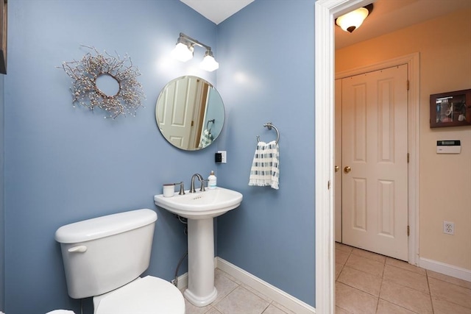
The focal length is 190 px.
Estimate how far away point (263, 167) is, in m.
1.409
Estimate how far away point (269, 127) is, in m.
1.441
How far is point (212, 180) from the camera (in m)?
1.698
